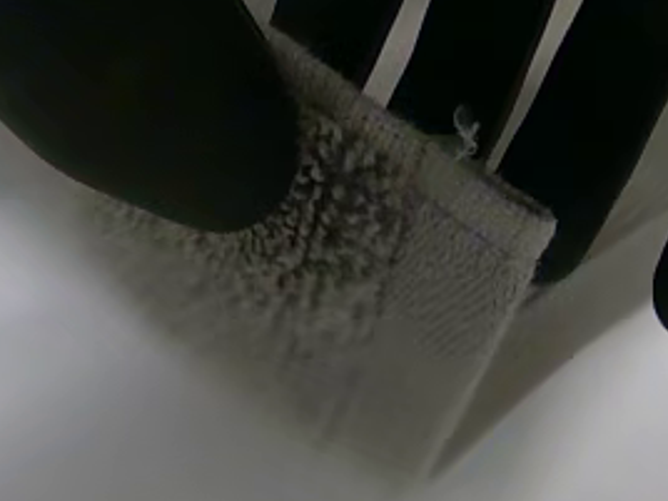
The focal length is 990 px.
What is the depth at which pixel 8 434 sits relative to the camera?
8.05 inches

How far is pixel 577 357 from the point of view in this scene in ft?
0.794

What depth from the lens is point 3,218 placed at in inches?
8.48

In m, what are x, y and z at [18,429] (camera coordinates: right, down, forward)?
(-0.065, 0.037, 0.205)

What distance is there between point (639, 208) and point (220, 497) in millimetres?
135

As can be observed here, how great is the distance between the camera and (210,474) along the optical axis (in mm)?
211

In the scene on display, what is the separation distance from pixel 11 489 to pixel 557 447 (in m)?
0.125

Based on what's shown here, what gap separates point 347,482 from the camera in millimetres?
219

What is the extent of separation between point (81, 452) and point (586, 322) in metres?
0.125

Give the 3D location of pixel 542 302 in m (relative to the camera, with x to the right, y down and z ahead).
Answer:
(0.052, 0.013, 0.244)

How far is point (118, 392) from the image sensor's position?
211mm

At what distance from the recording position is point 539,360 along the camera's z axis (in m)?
0.240

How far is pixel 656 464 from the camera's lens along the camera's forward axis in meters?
0.240

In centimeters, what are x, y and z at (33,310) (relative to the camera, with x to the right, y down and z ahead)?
(-6.3, 1.3, 21.2)

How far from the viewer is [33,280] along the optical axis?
0.213m
